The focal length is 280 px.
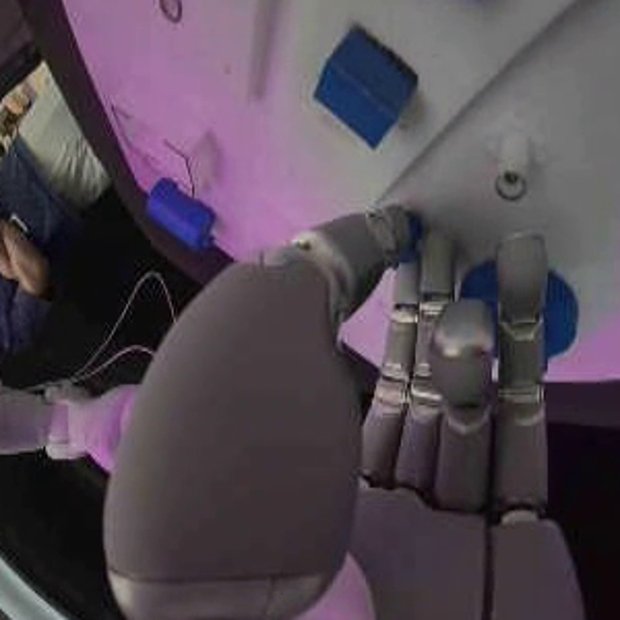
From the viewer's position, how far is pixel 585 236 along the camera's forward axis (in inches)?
2.69

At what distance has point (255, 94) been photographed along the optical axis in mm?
107

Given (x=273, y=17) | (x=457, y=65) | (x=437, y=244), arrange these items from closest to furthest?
(x=457, y=65) < (x=273, y=17) < (x=437, y=244)

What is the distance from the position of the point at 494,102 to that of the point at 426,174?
0.037 metres

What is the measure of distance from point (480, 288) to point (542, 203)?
0.143ft

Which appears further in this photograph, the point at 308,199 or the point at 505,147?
the point at 308,199

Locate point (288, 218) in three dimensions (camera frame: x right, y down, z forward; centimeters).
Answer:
(-1.4, -4.8, 17.9)

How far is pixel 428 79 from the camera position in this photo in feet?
0.207

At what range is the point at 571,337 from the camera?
9.2 centimetres

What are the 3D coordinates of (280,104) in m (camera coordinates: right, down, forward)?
(-0.014, -0.069, 0.107)

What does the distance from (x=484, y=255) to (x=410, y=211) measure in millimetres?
37

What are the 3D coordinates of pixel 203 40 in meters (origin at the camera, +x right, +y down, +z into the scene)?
(-0.044, -0.085, 0.090)

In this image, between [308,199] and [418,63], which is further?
[308,199]

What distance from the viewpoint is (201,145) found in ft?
0.495

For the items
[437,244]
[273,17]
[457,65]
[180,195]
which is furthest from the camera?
[180,195]

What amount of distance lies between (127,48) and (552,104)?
0.190m

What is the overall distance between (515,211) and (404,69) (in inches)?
2.27

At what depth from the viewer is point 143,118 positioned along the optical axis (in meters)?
0.153

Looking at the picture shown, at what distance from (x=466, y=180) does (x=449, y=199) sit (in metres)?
0.011

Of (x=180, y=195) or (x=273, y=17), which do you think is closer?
(x=273, y=17)

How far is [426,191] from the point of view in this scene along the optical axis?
103mm

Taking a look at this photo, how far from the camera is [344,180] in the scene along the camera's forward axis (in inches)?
4.81

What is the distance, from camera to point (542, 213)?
76mm
